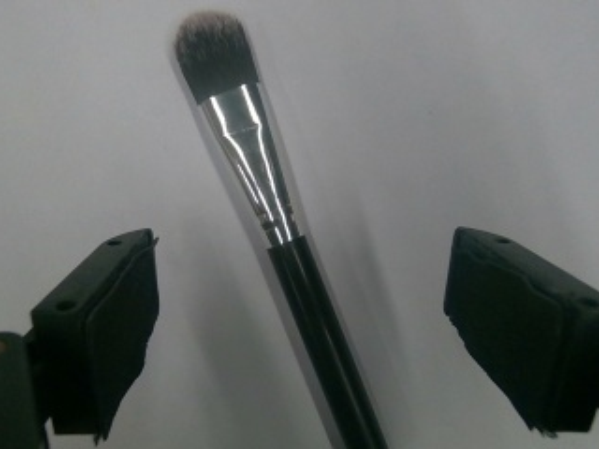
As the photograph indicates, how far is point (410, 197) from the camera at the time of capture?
132 mm

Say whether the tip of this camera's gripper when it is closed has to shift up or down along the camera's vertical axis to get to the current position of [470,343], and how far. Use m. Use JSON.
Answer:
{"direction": "down", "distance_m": 0.019}

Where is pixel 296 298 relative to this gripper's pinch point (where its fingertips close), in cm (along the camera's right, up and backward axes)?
(0.0, -1.6, -0.9)

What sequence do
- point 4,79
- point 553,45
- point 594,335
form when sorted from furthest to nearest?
1. point 553,45
2. point 4,79
3. point 594,335

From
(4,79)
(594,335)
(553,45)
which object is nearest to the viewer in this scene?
(594,335)

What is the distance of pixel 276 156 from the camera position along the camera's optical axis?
0.122m

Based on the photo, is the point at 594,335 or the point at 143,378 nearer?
the point at 594,335

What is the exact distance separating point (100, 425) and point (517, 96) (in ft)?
0.473

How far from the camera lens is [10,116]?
4.47 inches

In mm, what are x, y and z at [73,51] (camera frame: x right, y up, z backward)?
(-67, 52, -115)

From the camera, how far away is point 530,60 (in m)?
0.135

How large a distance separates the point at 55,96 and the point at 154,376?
0.091 m

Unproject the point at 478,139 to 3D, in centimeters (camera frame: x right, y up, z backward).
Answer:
(5.6, 2.7, -13.4)

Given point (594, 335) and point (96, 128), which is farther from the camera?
point (96, 128)

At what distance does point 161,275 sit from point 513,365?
0.306 ft

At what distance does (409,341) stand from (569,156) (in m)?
0.079

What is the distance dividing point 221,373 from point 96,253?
0.213 feet

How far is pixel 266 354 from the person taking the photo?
0.128m

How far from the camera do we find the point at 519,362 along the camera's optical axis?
0.249 feet

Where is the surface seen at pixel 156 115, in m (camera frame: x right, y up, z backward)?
(-0.043, 0.033, -0.120)

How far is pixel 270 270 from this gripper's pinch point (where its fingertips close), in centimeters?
1.8

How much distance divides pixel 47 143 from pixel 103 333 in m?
0.080

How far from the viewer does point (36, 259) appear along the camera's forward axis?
11.6 centimetres

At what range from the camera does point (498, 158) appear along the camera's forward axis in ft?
0.444

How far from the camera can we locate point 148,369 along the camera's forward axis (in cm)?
12.3

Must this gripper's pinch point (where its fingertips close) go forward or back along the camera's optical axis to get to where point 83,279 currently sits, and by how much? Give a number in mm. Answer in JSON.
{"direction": "back", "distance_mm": 46}
